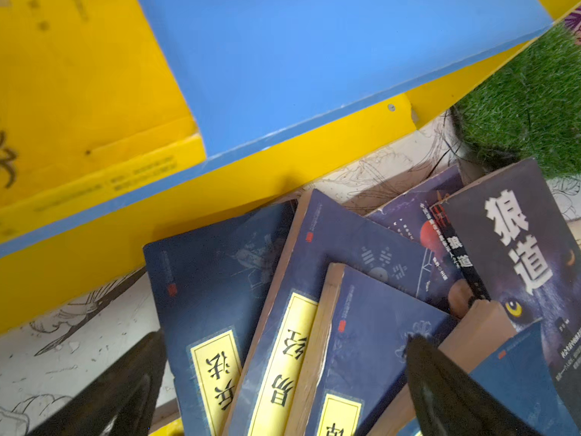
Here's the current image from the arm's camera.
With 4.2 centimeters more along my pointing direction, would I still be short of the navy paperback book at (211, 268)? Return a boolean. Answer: True
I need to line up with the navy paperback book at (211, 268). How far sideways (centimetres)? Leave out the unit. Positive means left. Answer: 5.8
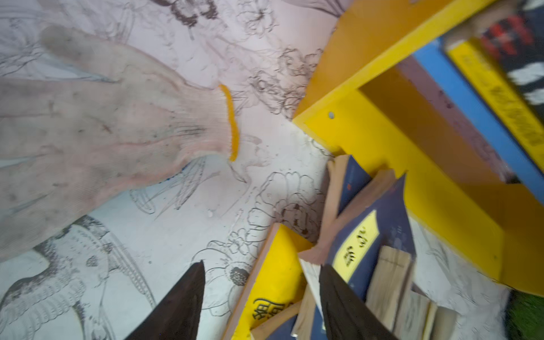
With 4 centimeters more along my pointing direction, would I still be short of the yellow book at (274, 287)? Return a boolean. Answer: True
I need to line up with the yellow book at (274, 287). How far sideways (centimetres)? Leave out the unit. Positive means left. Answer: -1.1
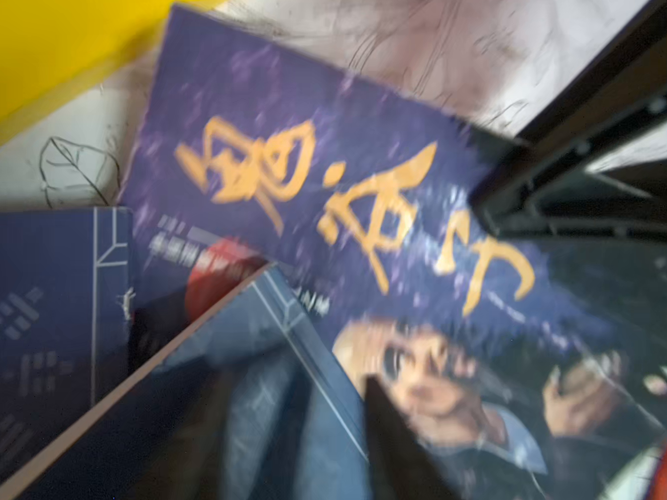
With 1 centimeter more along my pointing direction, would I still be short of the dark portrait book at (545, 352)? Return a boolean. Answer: True
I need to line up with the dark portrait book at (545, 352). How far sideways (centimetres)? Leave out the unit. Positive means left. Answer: -9.1
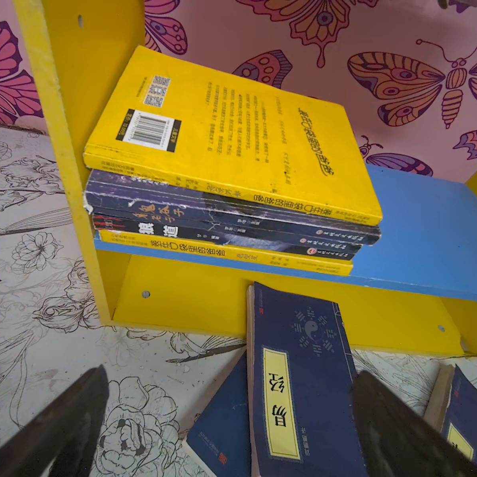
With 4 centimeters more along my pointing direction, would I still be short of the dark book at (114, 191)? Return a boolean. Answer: True
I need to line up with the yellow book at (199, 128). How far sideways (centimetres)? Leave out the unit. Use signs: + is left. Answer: 2.3
